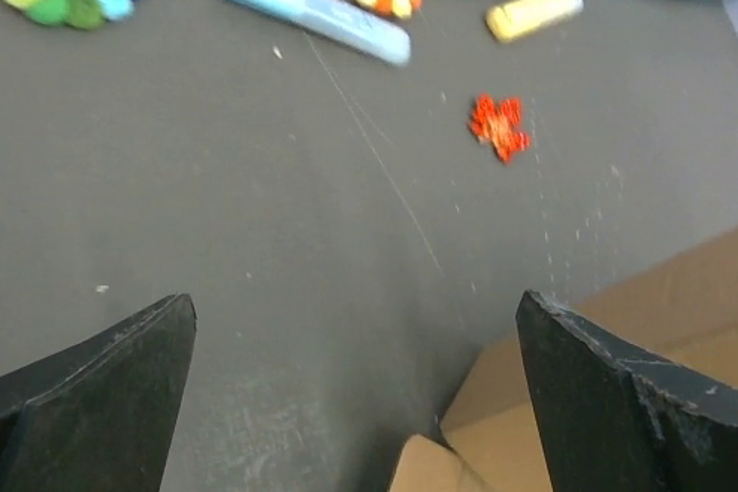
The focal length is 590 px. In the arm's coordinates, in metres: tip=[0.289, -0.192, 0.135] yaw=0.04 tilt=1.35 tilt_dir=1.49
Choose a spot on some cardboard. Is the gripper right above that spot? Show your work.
Cardboard: pixel (728, 307)
Where the gripper would land: (217, 386)
Gap right in the picture ≈ 0.126 m
Gap up in the picture ≈ 0.013 m
Picture right, in the arm's axes = (cos(yaw), sin(yaw)) = (cos(0.04), sin(0.04)) = (0.999, 0.040)
Picture up, in the arm's axes = (-sin(yaw), cos(yaw)) = (-0.040, 0.999)
Move = gap right × picture right + gap up × picture up = 0.126 × (0.999, 0.040) + 0.013 × (-0.040, 0.999) = (0.125, 0.018) m
Target = tip + move = (0.289, -0.192) + (0.125, 0.018) = (0.414, -0.174) m
Length of the move = √(0.125² + 0.018²) = 0.126 m
Lined up (within 0.02 m)? 0.126 ≥ 0.02, so no
